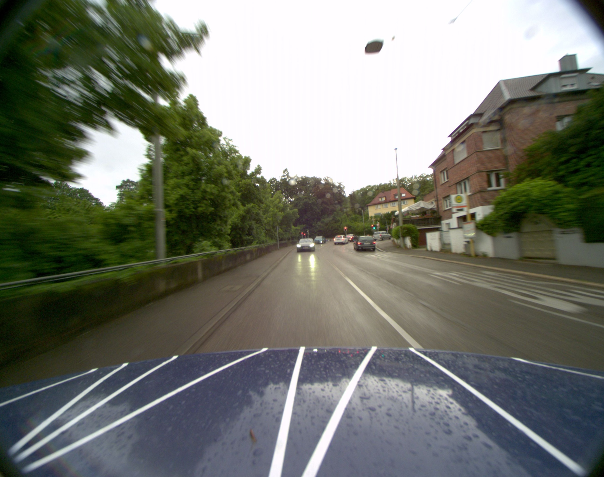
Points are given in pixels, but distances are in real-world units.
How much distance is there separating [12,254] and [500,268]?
13931mm

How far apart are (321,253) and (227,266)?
1198 centimetres

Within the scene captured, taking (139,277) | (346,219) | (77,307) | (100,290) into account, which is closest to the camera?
(77,307)

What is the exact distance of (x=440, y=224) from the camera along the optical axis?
23216 millimetres

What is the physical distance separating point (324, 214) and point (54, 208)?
77.5 m

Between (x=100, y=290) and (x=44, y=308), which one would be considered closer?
(x=44, y=308)

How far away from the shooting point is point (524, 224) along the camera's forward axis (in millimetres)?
8747

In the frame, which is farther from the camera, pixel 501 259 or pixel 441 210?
pixel 441 210

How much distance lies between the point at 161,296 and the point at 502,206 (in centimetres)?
1275

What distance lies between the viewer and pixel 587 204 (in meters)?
6.60

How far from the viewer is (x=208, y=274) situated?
7.86m

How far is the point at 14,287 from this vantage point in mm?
3227

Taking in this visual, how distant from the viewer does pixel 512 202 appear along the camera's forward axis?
8.42 meters

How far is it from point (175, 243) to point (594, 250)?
52.2ft

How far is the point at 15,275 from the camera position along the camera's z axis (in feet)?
10.9

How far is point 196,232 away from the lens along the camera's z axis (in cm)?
1076

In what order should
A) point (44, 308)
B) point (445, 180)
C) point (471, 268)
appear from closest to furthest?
point (44, 308) < point (471, 268) < point (445, 180)

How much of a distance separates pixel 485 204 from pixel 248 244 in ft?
61.7

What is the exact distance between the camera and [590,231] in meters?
6.57

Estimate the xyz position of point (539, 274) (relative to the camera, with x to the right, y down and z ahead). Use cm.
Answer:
(772, 111, 692)

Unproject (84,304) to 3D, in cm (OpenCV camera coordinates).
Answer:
(-352, 102, 341)

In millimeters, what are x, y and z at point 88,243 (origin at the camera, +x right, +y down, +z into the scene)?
(-6064, 76, 5997)
